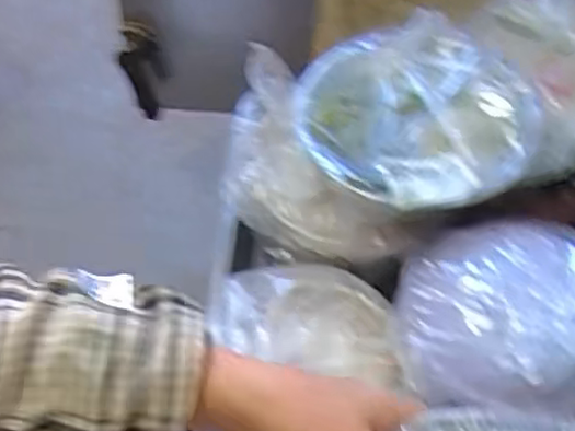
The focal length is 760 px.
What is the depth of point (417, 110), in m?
0.528
